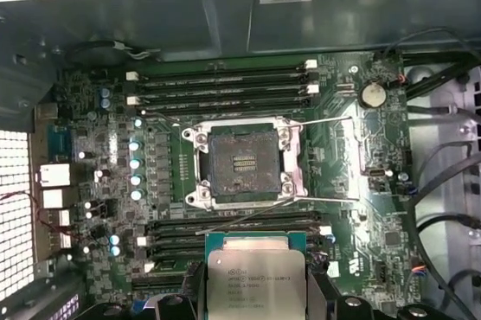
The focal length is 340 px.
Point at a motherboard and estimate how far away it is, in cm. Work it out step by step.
Location: (176, 149)
Edges: (77, 194), (411, 182)
Apparent size = √((411 − 77)² + (194 − 182)²) = 334 px
Physical size ≈ 28.8 cm
Distance = focal length × physical size ÷ apparent size = 340 × 28.8 ÷ 334 = 29.3 cm
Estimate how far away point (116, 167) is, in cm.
29.6
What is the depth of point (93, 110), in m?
0.299
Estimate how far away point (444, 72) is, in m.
0.304
